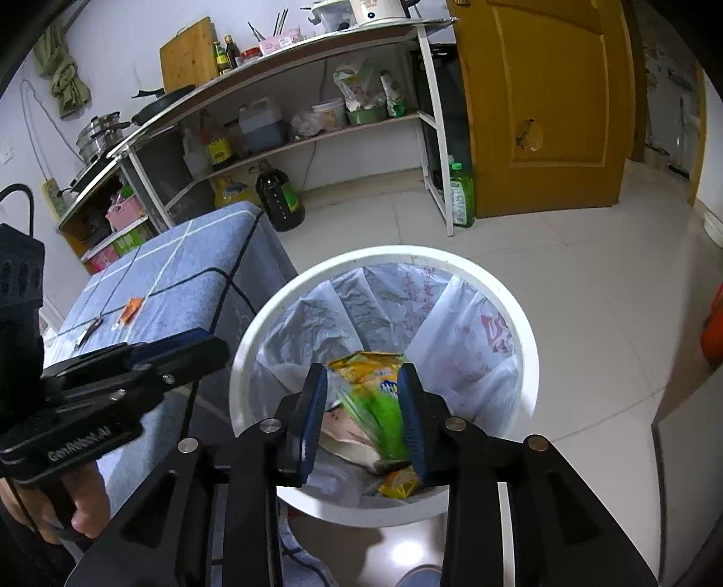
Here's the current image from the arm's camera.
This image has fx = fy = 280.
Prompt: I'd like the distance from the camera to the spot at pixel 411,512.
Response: Approx. 0.12 meters.

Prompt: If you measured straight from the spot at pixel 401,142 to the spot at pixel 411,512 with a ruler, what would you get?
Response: Approx. 1.27 meters.

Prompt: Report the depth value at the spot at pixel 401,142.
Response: Approx. 1.07 meters.

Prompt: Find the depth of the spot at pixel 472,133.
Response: Approx. 0.72 meters.

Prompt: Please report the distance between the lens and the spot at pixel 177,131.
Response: Approx. 0.87 meters.

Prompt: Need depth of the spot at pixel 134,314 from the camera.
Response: Approx. 0.29 meters.

